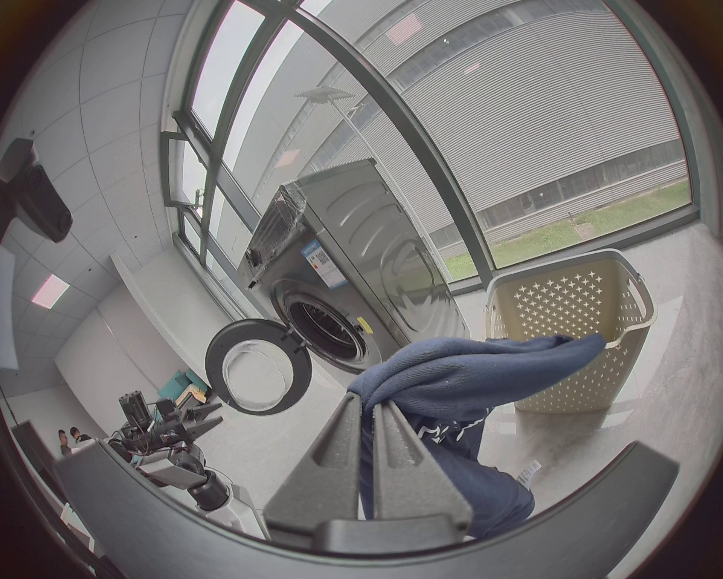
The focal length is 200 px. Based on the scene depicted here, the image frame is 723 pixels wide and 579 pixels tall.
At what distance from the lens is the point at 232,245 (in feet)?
7.497

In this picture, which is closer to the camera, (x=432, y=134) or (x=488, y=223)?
(x=432, y=134)

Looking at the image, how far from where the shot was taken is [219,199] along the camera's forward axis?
1.782 metres

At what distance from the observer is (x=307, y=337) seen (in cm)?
75.9

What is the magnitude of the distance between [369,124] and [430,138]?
297mm

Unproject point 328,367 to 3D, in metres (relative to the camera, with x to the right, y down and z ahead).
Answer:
(-0.155, 0.361, 0.853)

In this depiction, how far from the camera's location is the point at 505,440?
1.298ft

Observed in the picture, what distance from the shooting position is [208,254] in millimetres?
3005

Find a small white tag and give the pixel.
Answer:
(530, 474)

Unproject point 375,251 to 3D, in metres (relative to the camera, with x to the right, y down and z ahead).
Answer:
(0.032, -0.091, 0.470)

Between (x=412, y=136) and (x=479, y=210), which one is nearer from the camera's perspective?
(x=412, y=136)

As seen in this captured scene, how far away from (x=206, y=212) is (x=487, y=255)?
3059 mm

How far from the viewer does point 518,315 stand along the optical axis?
0.504m

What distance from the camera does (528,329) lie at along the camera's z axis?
51.1 centimetres

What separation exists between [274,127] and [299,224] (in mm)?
1275

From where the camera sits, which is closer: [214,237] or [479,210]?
[479,210]

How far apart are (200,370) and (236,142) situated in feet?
10.717

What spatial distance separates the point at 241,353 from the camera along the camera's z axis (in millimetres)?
681
